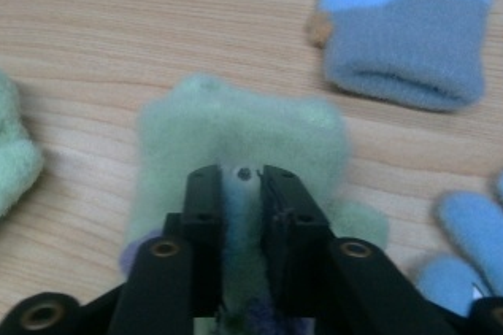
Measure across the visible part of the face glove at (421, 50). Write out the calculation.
Actual size ≈ 5.9 cm
Edge pixels: (324, 50), (479, 50)
Size in pixels = 479 - 324 = 155 px
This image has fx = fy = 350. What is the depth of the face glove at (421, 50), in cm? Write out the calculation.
Distance from the camera = focal length × actual size / size in pixels = 350 × 5.9 / 155 = 13.3 cm
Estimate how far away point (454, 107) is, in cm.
13.1
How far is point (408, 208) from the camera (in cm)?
12.1
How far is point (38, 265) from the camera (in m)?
0.12
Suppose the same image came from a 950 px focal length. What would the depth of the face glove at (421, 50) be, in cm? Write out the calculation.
Distance from the camera = focal length × actual size / size in pixels = 950 × 5.9 / 155 = 36.2 cm
